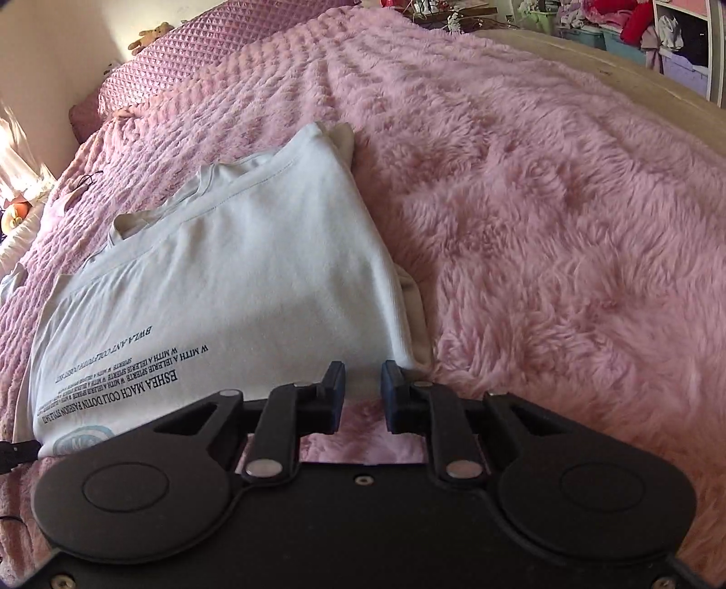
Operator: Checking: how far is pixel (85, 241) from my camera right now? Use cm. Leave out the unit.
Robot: 46.2
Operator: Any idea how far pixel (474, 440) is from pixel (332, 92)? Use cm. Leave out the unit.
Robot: 53.2
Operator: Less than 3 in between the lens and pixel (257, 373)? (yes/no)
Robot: No
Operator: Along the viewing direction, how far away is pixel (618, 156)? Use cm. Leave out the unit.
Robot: 14.4
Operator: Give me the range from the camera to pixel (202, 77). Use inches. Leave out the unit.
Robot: 52.5
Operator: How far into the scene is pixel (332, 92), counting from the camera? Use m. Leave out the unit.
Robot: 0.464
